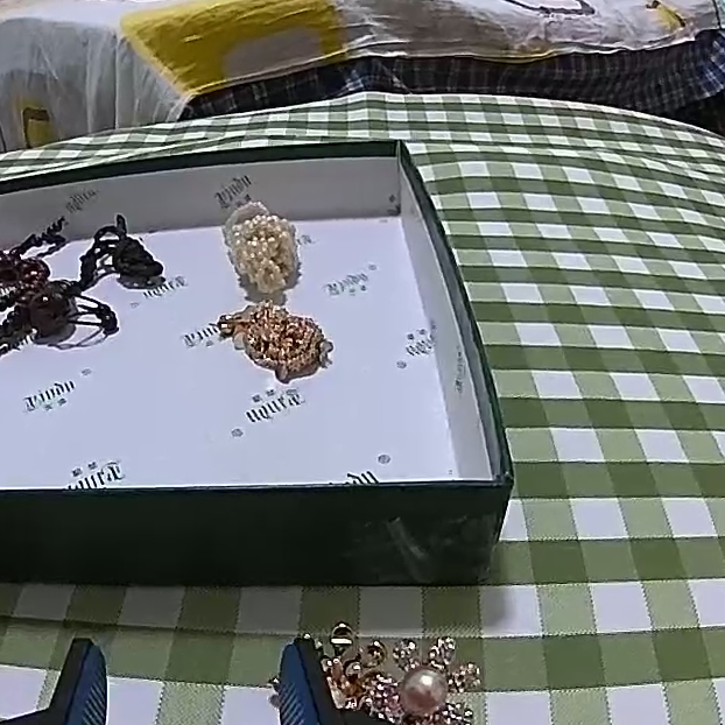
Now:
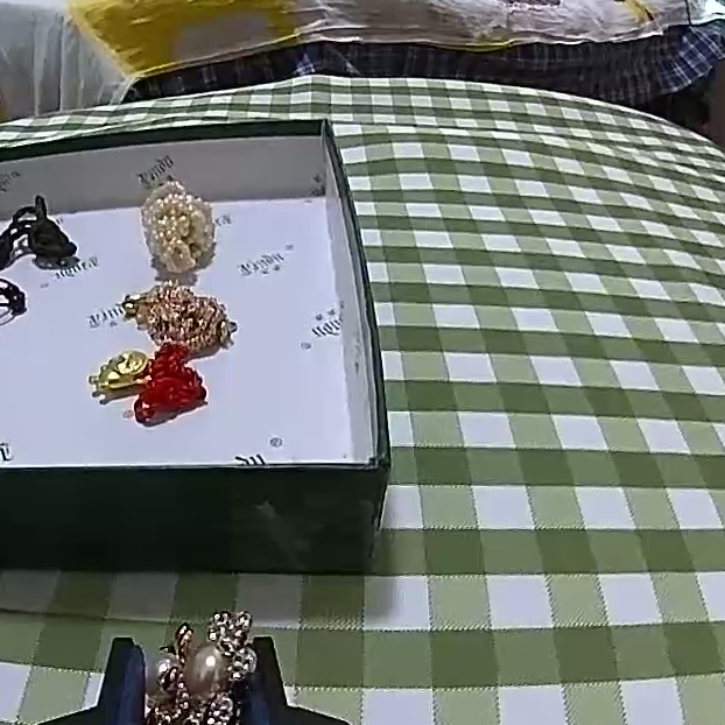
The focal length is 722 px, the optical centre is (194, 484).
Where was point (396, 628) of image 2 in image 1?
[512, 635]
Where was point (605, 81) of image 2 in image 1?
[640, 88]
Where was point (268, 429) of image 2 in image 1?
[376, 447]
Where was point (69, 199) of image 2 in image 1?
[149, 219]
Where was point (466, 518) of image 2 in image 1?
[567, 529]
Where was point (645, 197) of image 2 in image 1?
[699, 212]
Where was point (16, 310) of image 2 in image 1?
[108, 330]
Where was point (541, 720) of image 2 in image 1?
[645, 717]
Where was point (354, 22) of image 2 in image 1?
[400, 37]
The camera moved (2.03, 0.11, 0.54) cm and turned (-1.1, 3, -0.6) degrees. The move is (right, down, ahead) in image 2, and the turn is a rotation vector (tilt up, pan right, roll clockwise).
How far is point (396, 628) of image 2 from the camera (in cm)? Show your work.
Match in image 1: (512, 635)
Lens distortion: too large to triangulate
Estimated depth: about 15.0 cm
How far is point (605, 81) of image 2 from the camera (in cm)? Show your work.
Match in image 1: (640, 88)
Lens distortion: too large to triangulate
Estimated depth: about 86.8 cm
